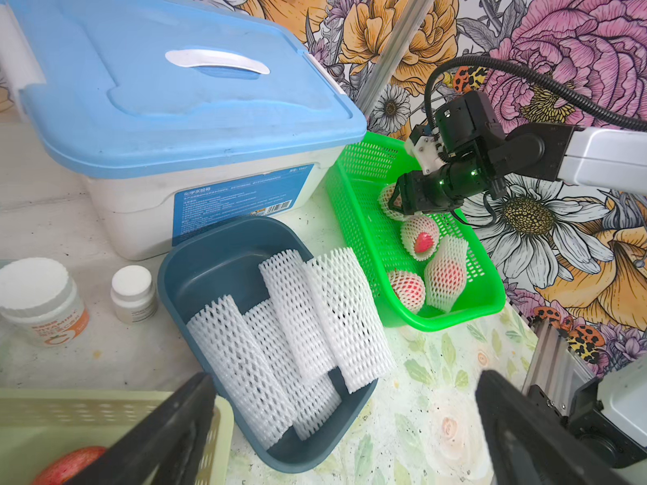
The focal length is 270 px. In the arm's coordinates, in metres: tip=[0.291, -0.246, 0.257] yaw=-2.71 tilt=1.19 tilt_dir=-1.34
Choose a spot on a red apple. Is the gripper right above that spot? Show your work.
Red apple: pixel (72, 462)
Where the gripper would land: (246, 434)
Offset right in the image ≈ -0.109 m
Offset up in the image ≈ -0.017 m
Image right, in the arm's axes = (cos(yaw), sin(yaw)) = (cos(-2.71), sin(-2.71)) = (-0.908, -0.418)
Image up, in the arm's axes = (-sin(yaw), cos(yaw)) = (0.418, -0.908)
Move = offset right × image right + offset up × image up = -0.109 × (-0.908, -0.418) + (-0.017) × (0.418, -0.908) = (0.092, 0.061) m
Target = tip + move = (0.291, -0.246) + (0.092, 0.061) = (0.383, -0.185) m
Length of the move = √(0.092² + 0.061²) = 0.110 m
Lined up (within 0.02 m)? 0.110 ≥ 0.02, so no
